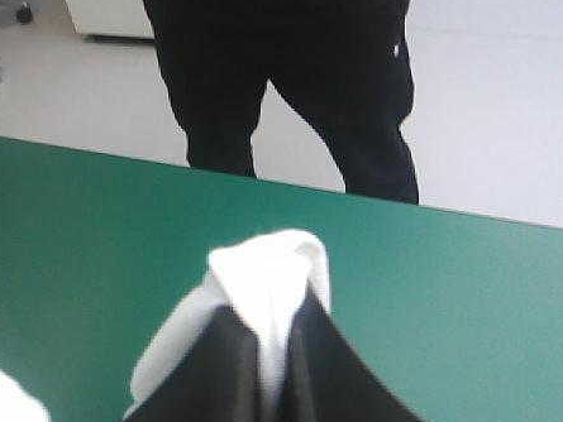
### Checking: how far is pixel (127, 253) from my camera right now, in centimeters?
65.2

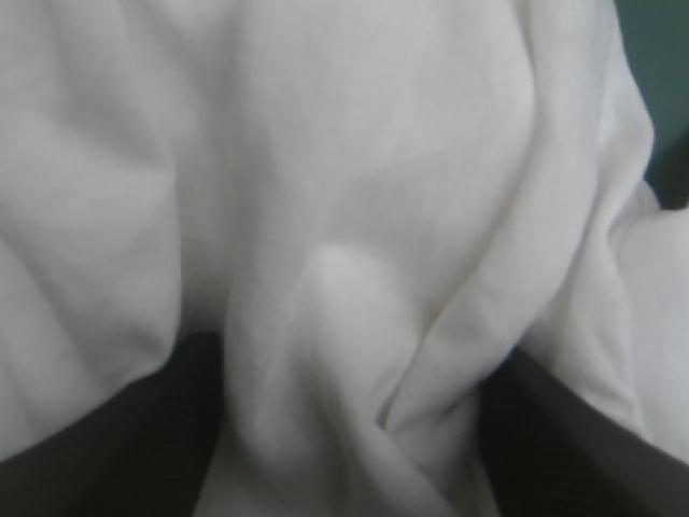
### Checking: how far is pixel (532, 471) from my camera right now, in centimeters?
9.0

